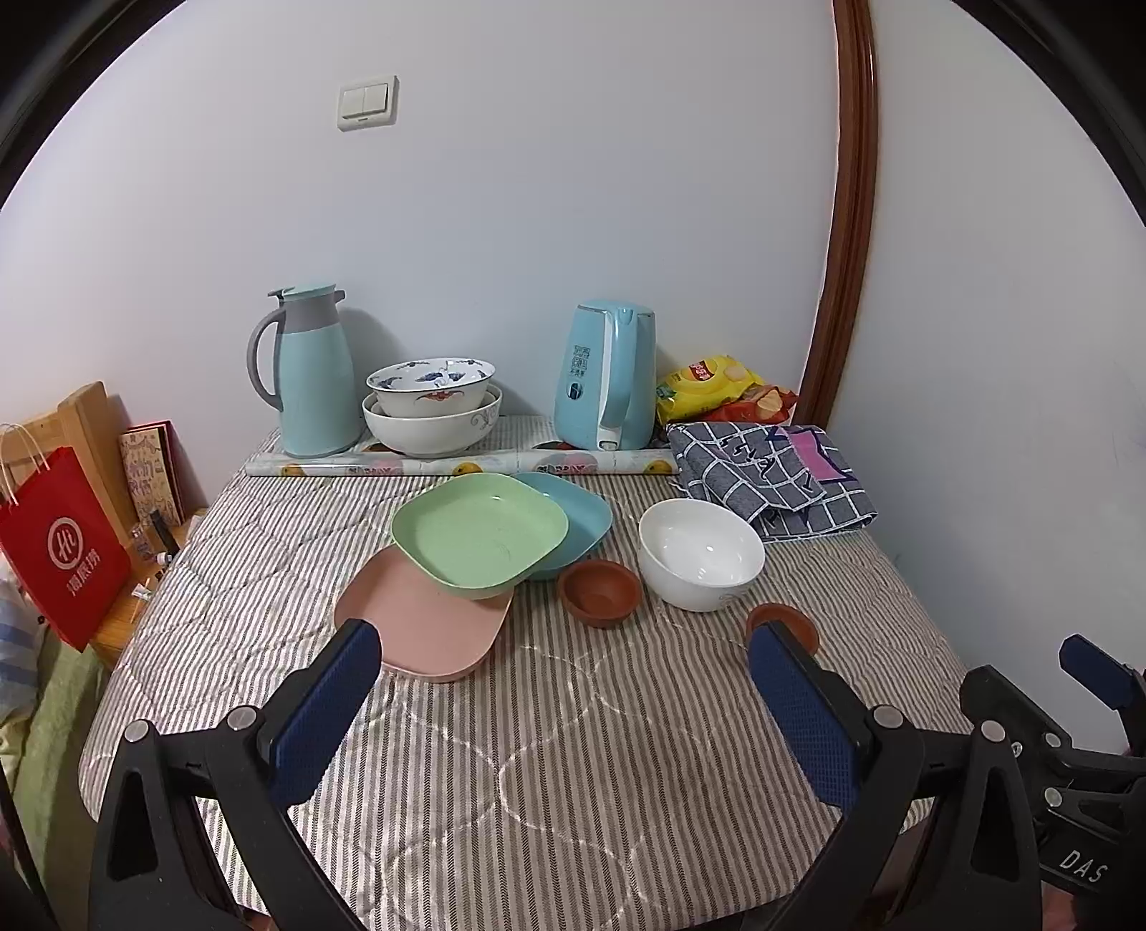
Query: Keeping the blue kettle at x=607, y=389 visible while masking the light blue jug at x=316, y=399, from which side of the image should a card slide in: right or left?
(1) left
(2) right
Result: 1
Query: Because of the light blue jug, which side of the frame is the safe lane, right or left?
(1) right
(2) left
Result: 1
